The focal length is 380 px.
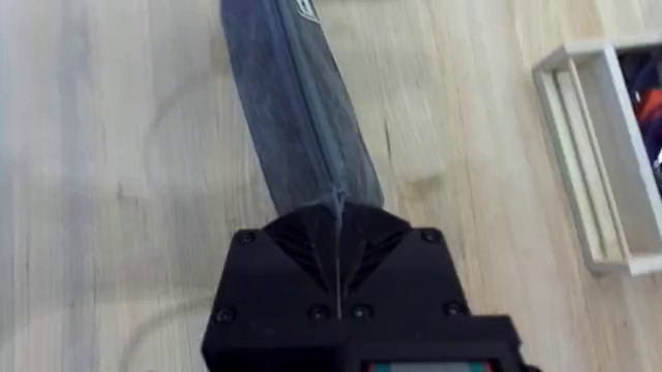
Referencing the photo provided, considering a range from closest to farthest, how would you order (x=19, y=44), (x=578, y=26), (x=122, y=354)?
1. (x=122, y=354)
2. (x=19, y=44)
3. (x=578, y=26)

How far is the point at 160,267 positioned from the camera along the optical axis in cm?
27.5

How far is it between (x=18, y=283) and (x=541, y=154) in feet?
1.362

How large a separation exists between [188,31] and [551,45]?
322 mm

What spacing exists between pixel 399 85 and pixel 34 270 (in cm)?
30.8

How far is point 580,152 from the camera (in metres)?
0.319

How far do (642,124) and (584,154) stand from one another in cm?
4.7

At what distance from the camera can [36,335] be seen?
0.257 metres

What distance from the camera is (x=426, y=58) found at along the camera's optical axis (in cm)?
33.1

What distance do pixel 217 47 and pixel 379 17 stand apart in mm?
141

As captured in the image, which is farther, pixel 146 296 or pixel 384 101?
pixel 384 101

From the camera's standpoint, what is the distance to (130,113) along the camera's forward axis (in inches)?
11.46

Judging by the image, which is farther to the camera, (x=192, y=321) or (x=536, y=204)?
(x=536, y=204)

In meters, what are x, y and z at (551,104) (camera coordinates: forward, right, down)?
(0.327, 0.187, -0.065)

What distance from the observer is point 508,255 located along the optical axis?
0.310 m

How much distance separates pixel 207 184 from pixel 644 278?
37.2cm

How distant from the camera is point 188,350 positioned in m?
0.268

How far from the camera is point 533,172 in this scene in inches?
12.81

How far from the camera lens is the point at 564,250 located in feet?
1.040

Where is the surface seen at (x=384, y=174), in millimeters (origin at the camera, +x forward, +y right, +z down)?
(308, 40, -5)

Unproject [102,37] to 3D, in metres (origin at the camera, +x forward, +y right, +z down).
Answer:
(0.298, -0.184, -0.113)

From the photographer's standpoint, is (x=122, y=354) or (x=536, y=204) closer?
(x=122, y=354)

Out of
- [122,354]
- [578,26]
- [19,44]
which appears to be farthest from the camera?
[578,26]
